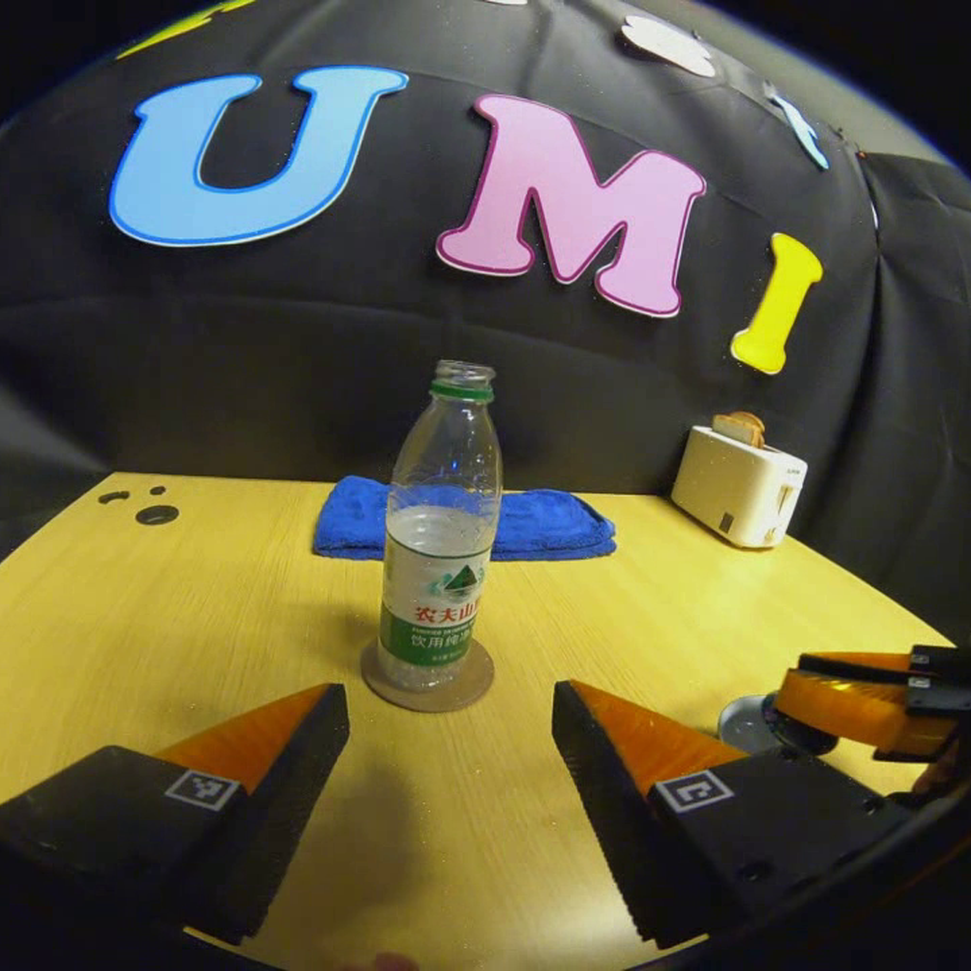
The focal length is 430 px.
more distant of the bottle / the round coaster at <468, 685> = round coaster
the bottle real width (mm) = 58
